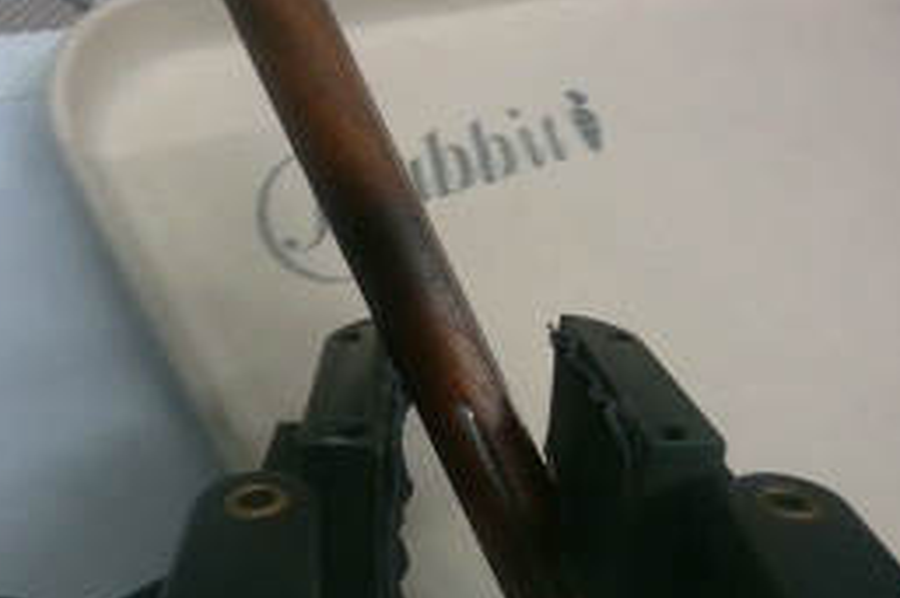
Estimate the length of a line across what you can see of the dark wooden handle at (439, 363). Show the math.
Actual span ≈ 1.0 cm
Endpoints: (404, 380), (483, 343)
Span in the image = √((483 − 404)² + (380 − 343)²) = 87 px
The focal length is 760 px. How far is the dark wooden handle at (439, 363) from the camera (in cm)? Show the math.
Distance from the camera = focal length × actual span / span in the image = 760 × 1.0 / 87 = 8.7 cm
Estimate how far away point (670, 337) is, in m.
0.17
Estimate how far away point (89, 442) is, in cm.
11.9
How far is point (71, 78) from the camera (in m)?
0.13
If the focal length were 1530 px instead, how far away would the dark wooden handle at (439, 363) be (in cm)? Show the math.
Distance from the camera = focal length × actual span / span in the image = 1530 × 1.0 / 87 = 17.6 cm
